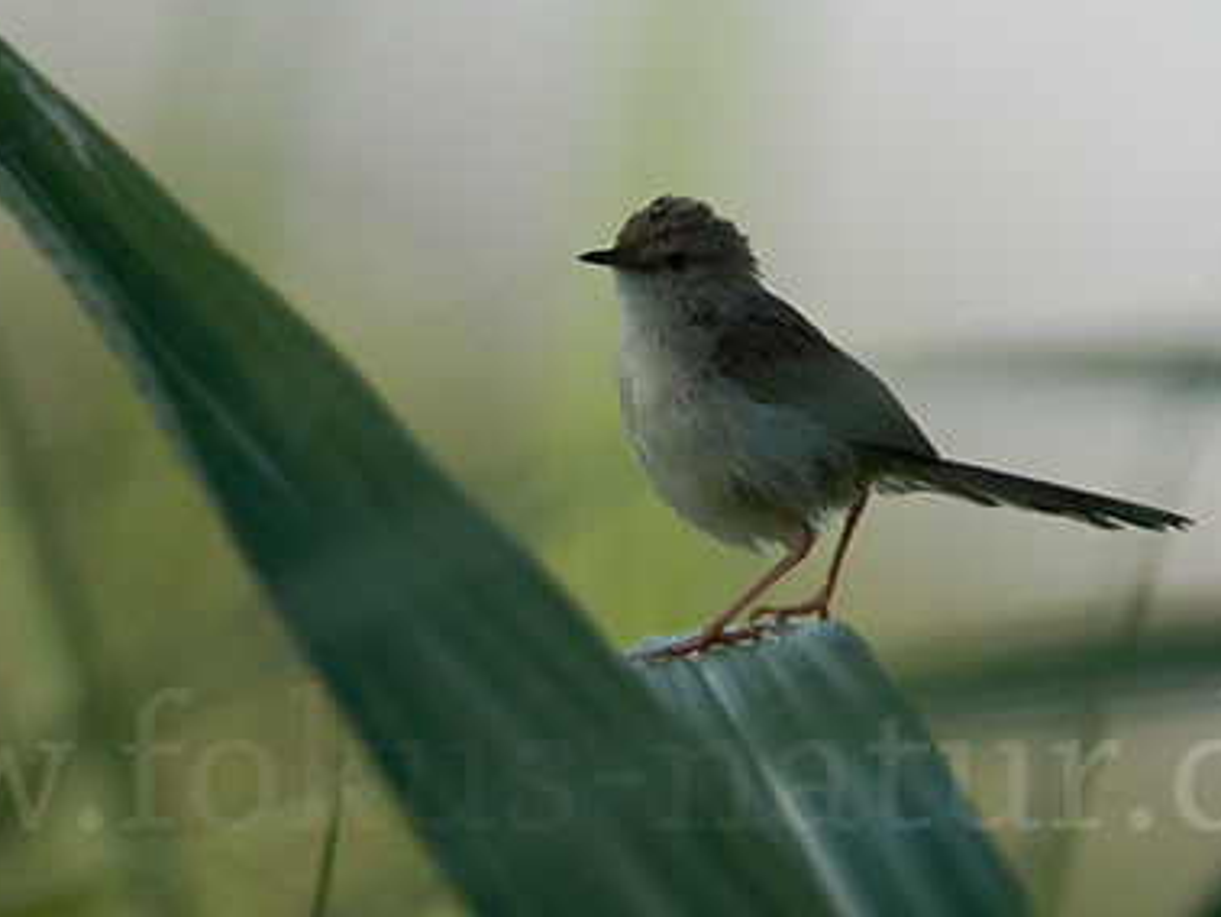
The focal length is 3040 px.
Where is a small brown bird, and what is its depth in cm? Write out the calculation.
Pixel: (773, 411)
Opposite edges: (579, 256), (1180, 527)
Span in pixels = sqrt((1180 - 579)^2 + (527 - 256)^2) = 659 px
Physical span ≈ 10.3 cm
Depth = focal length * physical span / span in pixels = 3040 * 10.3 / 659 = 47.5 cm
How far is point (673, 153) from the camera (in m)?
0.434
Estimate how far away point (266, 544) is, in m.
0.265
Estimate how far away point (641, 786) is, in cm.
26.2
